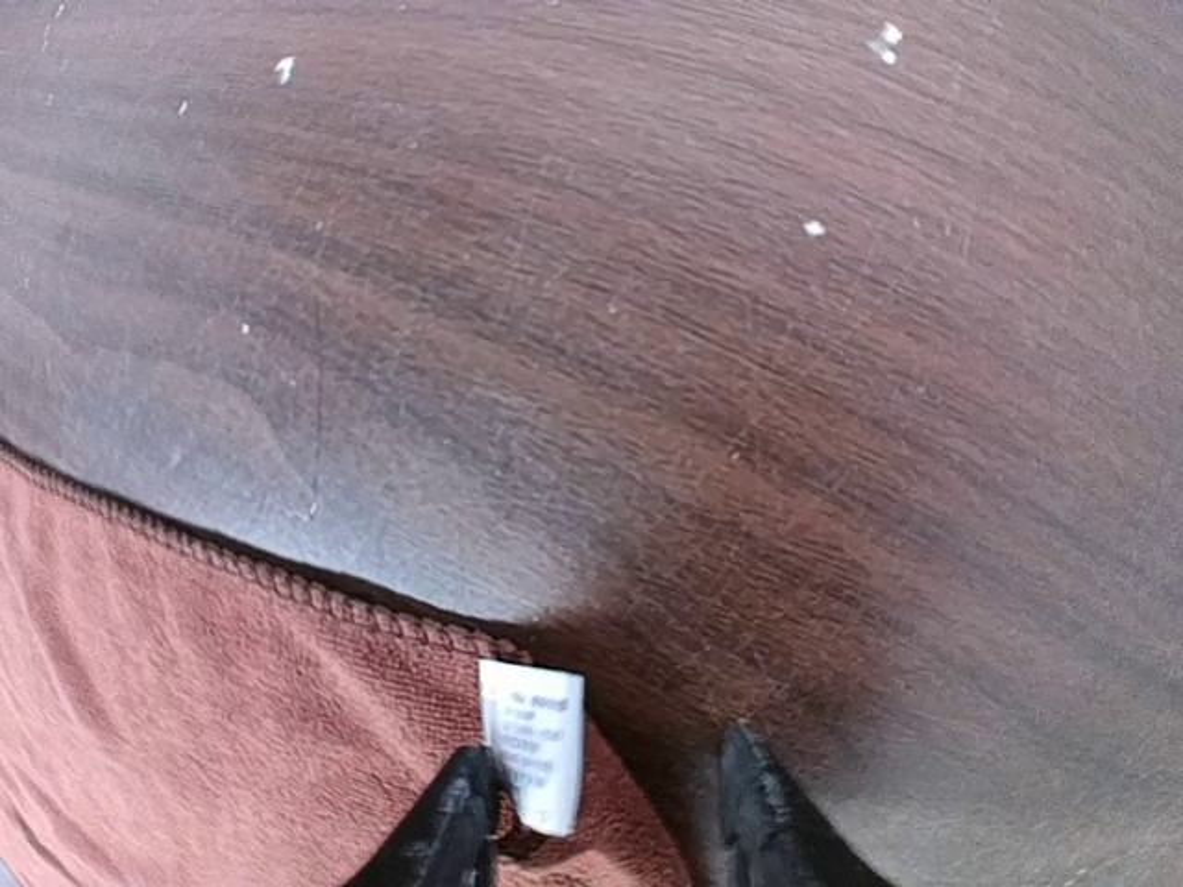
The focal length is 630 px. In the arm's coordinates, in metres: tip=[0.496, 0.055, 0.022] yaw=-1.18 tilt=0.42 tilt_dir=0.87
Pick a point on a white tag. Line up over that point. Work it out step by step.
White tag: at (531, 706)
Where the gripper would land: (612, 770)
Error right in the picture: about -0.012 m
Error up in the picture: about 0.013 m
Picture right, in the arm's axes = (cos(yaw), sin(yaw)) = (cos(-1.18), sin(-1.18)) = (0.381, -0.925)
Picture up, in the arm's axes = (-sin(yaw), cos(yaw)) = (0.925, 0.381)
Move = error right * picture right + error up * picture up = -0.012 * (0.381, -0.925) + 0.013 * (0.925, 0.381) = (0.007, 0.016) m
Target = tip + move = (0.496, 0.055) + (0.007, 0.016) = (0.503, 0.071) m
Distance to move = sqrt(0.007^2 + 0.016^2) = 0.017 m
Lined up to begin with (within 0.02 m)? 0.017 < 0.02, so yes
